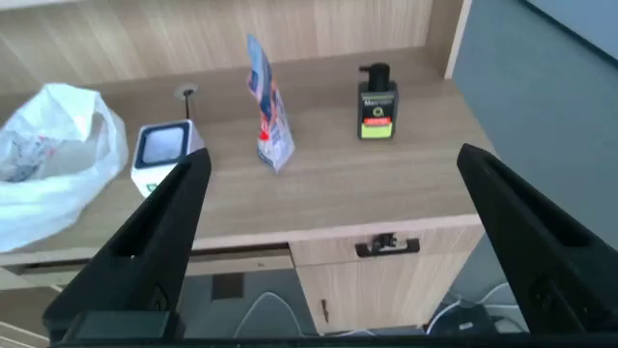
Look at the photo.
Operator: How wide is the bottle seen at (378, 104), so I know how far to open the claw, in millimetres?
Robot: 64 mm
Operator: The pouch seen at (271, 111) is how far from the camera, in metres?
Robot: 0.469 m
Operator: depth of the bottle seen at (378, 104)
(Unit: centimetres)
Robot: 52.2 cm
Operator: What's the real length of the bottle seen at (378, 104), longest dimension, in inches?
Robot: 5.4 in
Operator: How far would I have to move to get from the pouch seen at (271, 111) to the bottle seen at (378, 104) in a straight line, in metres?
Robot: 0.179 m
